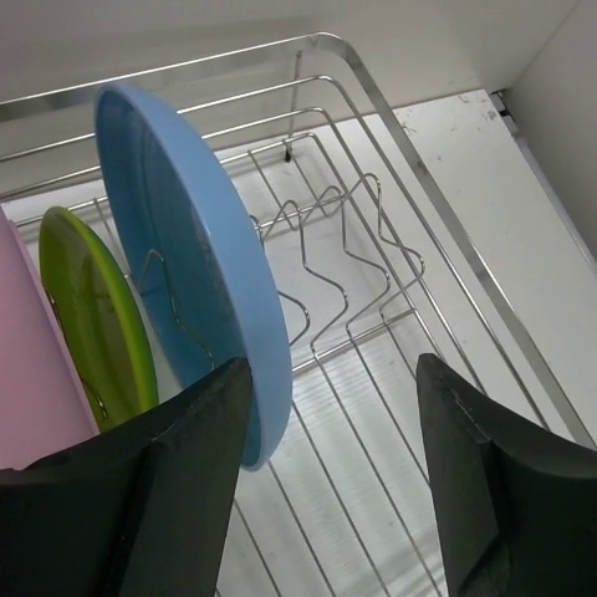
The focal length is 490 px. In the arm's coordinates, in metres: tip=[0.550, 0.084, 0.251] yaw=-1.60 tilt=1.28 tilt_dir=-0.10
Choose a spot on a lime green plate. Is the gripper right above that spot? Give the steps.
Lime green plate: pixel (100, 311)
Where the gripper would land: (271, 445)
Gap right in the image ≈ -0.112 m
Gap up in the image ≈ 0.069 m
Image right, in the arm's axes = (cos(yaw), sin(yaw)) = (cos(-1.60), sin(-1.60)) = (-0.029, -1.000)
Image up, in the arm's axes = (-sin(yaw), cos(yaw)) = (1.000, -0.029)
Move = gap right × image right + gap up × image up = -0.112 × (-0.029, -1.000) + 0.069 × (1.000, -0.029) = (0.072, 0.110) m
Target = tip + move = (0.550, 0.084) + (0.072, 0.110) = (0.622, 0.194) m
Distance to move = √(0.072² + 0.110²) = 0.131 m
Lined up (within 0.02 m)? 0.131 ≥ 0.02, so no
